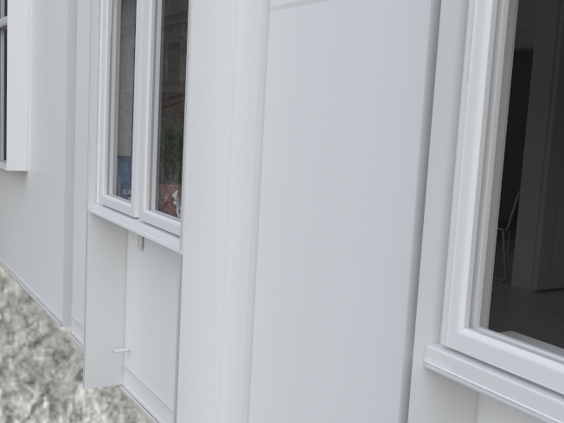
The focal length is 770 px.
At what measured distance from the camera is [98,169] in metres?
3.33

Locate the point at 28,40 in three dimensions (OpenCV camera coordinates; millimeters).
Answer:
(-1642, -1114, 5154)

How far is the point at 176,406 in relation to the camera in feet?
8.17

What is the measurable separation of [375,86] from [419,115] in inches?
7.1

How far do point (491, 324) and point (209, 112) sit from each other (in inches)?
124

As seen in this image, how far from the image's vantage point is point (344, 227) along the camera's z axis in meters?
1.92

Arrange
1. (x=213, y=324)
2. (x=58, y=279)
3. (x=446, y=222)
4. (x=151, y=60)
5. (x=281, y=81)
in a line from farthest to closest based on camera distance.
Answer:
1. (x=58, y=279)
2. (x=151, y=60)
3. (x=213, y=324)
4. (x=281, y=81)
5. (x=446, y=222)

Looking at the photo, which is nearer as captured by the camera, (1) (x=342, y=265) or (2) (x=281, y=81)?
(1) (x=342, y=265)

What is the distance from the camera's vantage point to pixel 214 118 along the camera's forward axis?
2.40 m

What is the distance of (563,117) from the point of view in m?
5.87

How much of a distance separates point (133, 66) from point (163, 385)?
1.25 m

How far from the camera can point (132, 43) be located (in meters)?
2.98

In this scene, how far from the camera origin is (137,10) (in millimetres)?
2862

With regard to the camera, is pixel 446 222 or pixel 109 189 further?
pixel 109 189

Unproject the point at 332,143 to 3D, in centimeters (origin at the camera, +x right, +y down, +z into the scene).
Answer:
(13, -17, 197)

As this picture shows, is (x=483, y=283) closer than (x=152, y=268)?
Yes

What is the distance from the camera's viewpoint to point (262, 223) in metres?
2.31

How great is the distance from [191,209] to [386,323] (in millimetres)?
858

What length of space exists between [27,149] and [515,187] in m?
6.76

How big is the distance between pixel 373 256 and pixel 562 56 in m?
4.60

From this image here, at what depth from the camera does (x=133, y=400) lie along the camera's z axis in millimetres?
3328

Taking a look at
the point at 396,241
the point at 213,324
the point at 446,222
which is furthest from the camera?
the point at 213,324

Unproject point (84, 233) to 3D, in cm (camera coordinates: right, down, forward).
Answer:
(-102, 12, 405)
